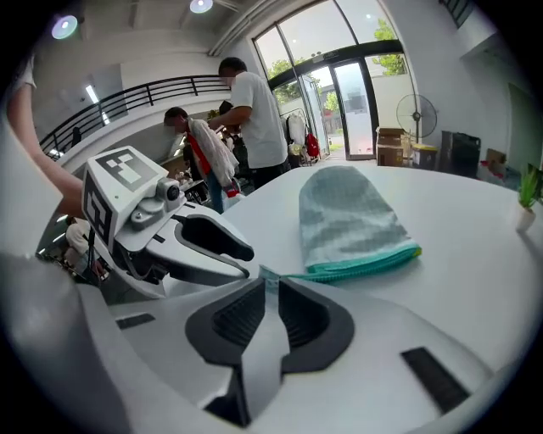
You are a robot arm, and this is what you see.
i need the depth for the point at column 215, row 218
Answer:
The camera is separated from the point at column 215, row 218 by 16 centimetres.
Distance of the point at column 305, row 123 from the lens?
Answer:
The camera is separated from the point at column 305, row 123 by 280 centimetres.
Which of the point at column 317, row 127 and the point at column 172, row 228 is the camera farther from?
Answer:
Seen from the camera, of the point at column 317, row 127 and the point at column 172, row 228 the further one is the point at column 317, row 127.
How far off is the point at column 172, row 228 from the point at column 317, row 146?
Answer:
A straight line from the point at column 317, row 146 to the point at column 172, row 228 would be 353 centimetres long.
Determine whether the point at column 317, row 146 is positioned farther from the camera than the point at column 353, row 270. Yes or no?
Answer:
yes
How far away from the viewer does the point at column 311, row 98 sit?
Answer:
The camera is separated from the point at column 311, row 98 by 255 centimetres.
